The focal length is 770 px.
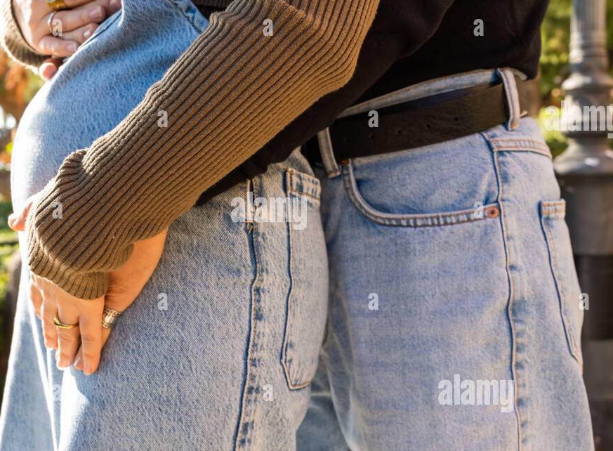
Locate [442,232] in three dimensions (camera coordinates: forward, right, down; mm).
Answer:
(1048, 182, 10)

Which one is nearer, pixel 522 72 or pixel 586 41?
pixel 522 72

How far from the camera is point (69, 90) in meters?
1.02

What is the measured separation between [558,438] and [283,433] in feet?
1.26

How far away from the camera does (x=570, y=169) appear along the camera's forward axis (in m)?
3.73

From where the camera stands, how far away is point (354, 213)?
1.09 m

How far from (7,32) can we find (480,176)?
31.9 inches

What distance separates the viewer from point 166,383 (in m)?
0.92

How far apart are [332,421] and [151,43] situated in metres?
0.67

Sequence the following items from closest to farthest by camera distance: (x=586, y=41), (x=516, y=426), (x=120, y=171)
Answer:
(x=120, y=171)
(x=516, y=426)
(x=586, y=41)

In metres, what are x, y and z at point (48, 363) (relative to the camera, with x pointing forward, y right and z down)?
(1.06, -0.36, 0.19)

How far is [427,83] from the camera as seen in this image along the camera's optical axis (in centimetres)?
109

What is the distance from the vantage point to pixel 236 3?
0.86 m

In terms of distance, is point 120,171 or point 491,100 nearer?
point 120,171

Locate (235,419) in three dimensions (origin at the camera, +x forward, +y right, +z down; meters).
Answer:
(0.95, -0.09, 0.24)

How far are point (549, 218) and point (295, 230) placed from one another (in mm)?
373

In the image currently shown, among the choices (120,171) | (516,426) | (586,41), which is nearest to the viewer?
(120,171)

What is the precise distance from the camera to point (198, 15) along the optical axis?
3.09 feet

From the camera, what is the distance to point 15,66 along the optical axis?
161 inches

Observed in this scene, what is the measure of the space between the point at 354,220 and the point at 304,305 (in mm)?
150

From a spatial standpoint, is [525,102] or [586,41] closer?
[525,102]

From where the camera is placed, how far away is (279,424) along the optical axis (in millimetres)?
997

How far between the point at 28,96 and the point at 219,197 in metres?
4.91
